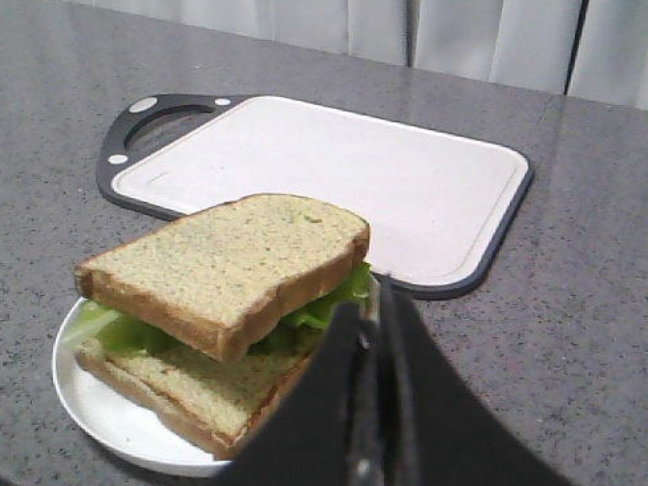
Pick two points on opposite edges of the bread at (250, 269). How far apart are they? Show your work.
Actual span ~ 13.7 cm
Edges: (141, 319), (363, 219)
Apparent span = sqrt((363 - 141)**2 + (319 - 219)**2) = 243 px
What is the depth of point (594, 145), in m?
0.649
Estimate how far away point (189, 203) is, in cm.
50.7
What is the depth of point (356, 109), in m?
0.703
